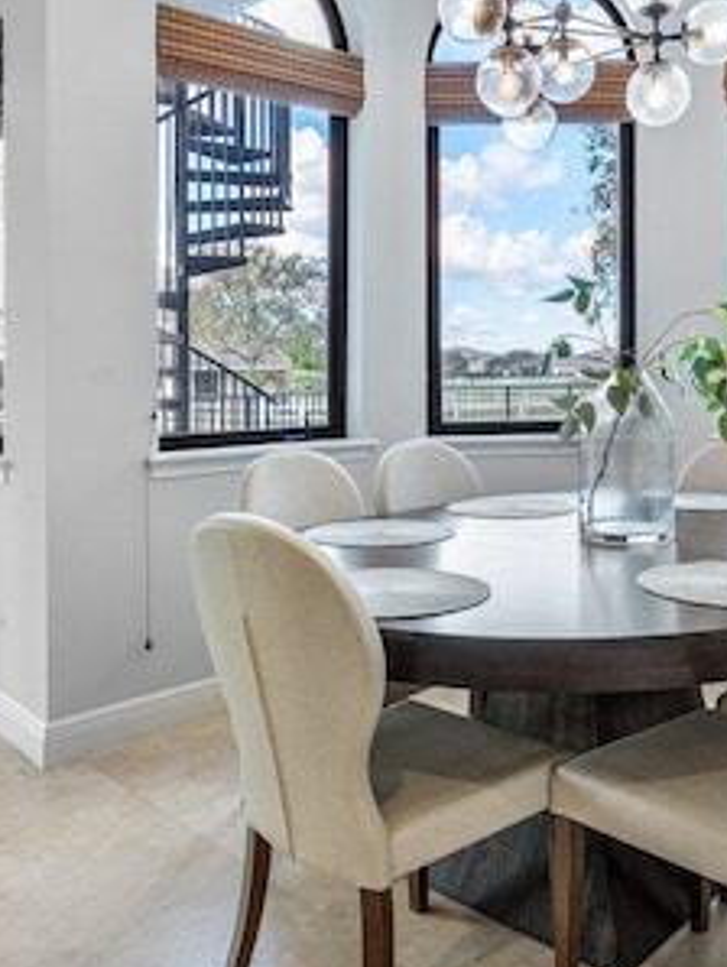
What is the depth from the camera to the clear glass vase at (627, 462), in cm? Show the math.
Edge pixels: (639, 377), (638, 546)
Actual size across the view ≈ 38.4 cm
Size in pixels = √((639 - 638)² + (546 - 377)²) = 169 px
Focal length ≈ 950 px
Depth = focal length × actual size / size in pixels = 950 × 38.4 / 169 = 215.9 cm
